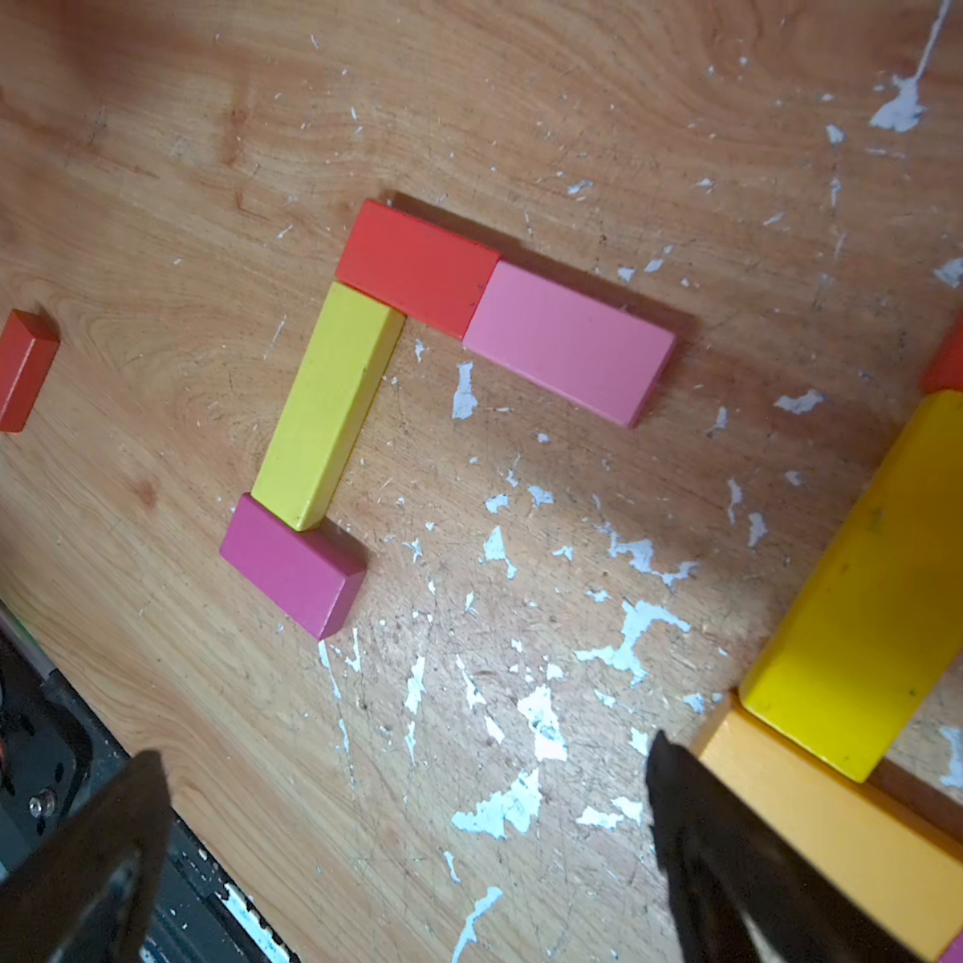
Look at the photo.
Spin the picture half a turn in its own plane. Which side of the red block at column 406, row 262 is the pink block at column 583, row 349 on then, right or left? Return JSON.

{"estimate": "left"}

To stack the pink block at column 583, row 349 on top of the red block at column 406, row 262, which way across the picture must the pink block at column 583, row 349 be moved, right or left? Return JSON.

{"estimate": "left"}

